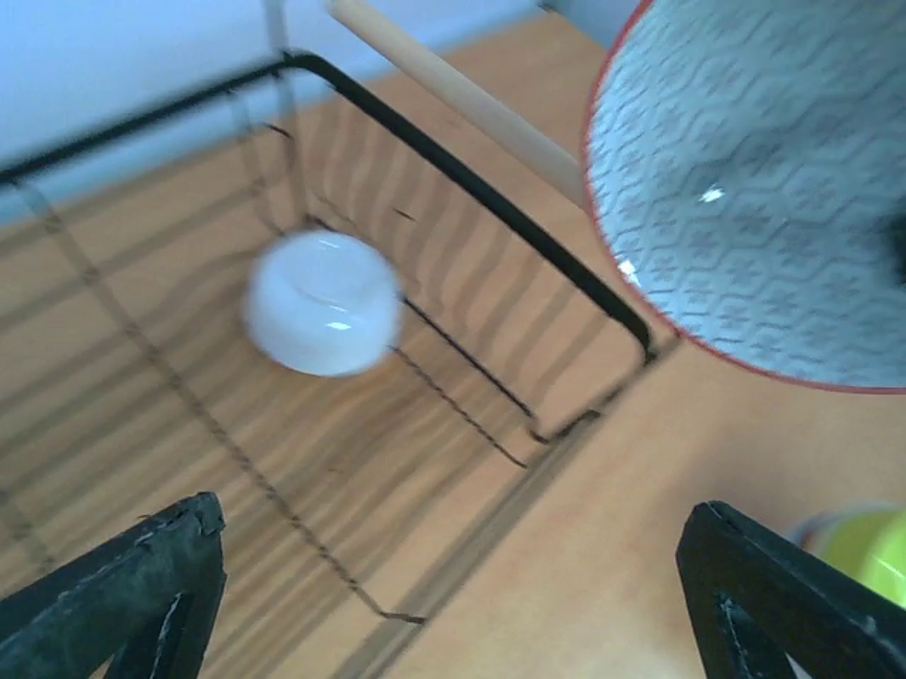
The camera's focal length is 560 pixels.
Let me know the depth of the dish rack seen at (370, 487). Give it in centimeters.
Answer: 38.9 cm
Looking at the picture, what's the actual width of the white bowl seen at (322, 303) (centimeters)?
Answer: 10.9 cm
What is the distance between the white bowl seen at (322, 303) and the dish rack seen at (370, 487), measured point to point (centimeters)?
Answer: 13.3 cm
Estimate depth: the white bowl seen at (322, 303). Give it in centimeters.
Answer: 37.1 cm
